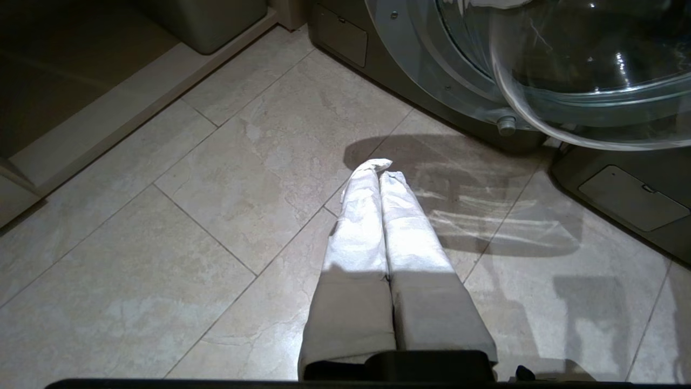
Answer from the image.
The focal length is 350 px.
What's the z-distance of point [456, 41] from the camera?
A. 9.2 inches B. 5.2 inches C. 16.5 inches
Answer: C
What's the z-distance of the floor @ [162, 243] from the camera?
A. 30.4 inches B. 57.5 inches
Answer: A
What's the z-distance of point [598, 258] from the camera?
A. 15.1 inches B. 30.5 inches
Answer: B
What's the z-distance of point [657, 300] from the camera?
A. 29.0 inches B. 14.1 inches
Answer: A
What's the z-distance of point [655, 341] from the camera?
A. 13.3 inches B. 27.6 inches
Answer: B
